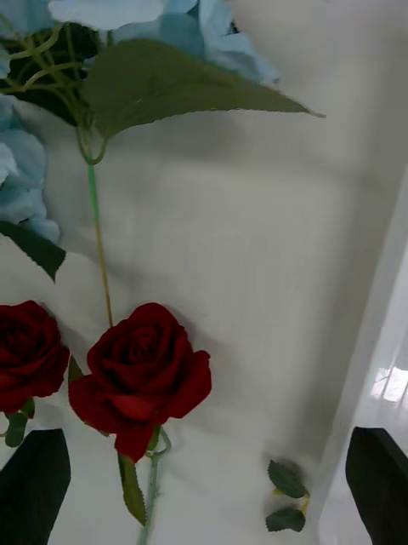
- How far is the red flower at pixel 141,380 from me, looking through this camera (centimeters)?
- The red flower at pixel 141,380 sits 21.2 centimetres from the camera.
- Estimate the distance that separates the red flower at pixel 141,380 and the spot at pixel 185,470. [centimeters]
- distance from the red flower at pixel 141,380 to the spot at pixel 185,470 is roughly 14.6 centimetres
- How far into the scene is the spot at pixel 269,513, counting from the camera (centimeters)?
- From the viewpoint of this photo, the spot at pixel 269,513 is 29.3 centimetres away.
- Depth reading at the spot at pixel 185,470 (centimeters)?
- The picture puts the spot at pixel 185,470 at a depth of 30.2 centimetres.
- What's the depth of the spot at pixel 138,329 in this frame (centimeters)?
- Relative to the camera, the spot at pixel 138,329 sits at a depth of 23.4 centimetres.
